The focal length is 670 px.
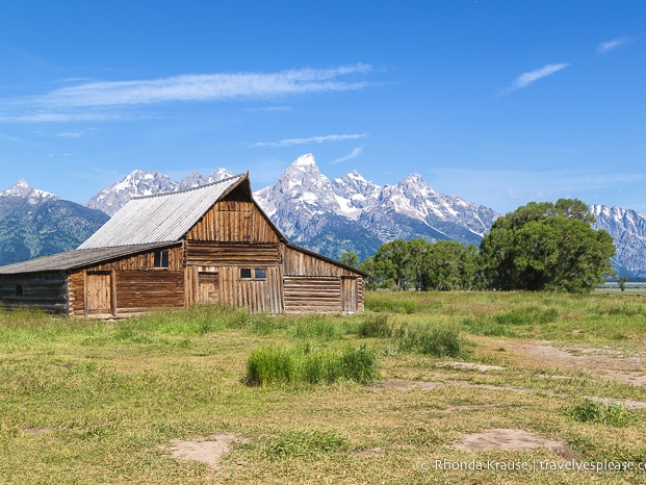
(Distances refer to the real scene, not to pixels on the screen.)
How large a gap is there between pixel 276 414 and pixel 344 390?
228 centimetres

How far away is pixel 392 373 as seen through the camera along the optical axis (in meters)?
14.5

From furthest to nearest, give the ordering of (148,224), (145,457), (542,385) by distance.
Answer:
1. (148,224)
2. (542,385)
3. (145,457)

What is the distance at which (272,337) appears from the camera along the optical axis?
22.7 meters

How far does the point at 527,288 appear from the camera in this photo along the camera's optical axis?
248 ft

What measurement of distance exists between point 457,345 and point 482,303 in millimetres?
24398

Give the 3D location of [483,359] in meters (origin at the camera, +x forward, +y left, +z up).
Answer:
(17.20, -4.07, -2.98)

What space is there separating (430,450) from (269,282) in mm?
29532

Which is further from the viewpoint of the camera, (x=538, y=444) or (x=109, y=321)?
(x=109, y=321)

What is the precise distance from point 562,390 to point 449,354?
5564mm

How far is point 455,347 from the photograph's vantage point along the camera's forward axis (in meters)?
18.0

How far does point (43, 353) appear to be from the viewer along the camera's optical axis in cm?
1751

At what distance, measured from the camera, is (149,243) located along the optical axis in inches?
1439

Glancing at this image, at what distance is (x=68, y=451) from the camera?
8.02m

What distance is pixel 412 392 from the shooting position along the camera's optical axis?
11969 mm

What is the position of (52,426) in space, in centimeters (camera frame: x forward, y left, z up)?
(944, 382, -260)

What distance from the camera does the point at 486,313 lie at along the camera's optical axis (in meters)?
33.4

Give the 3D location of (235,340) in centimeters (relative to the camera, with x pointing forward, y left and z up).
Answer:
(2167, 282, -317)

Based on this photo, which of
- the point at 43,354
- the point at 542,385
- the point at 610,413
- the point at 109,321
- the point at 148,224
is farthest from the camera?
the point at 148,224

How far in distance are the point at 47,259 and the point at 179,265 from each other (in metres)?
11.3

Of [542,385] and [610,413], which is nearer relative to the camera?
[610,413]

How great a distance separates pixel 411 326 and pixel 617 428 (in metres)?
16.1

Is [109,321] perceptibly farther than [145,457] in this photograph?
Yes
